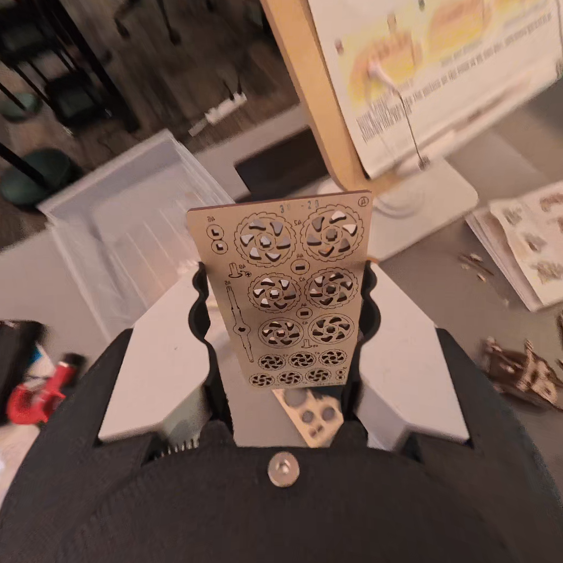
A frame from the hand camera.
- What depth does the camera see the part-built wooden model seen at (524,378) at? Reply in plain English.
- Measured from the camera, the part-built wooden model seen at (524,378) is 27 cm away.
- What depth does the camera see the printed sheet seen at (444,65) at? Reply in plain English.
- Measured from the camera, the printed sheet seen at (444,65) is 24 cm away.
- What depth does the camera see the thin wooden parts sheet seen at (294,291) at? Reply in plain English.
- Measured from the camera, the thin wooden parts sheet seen at (294,291) is 15 cm away.
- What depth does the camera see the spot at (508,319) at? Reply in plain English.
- Measured from the camera, the spot at (508,319) is 35 cm away.
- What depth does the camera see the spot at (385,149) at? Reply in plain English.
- Measured from the camera, the spot at (385,149) is 24 cm away.
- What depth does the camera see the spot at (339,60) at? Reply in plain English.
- Measured from the camera, the spot at (339,60) is 21 cm away.
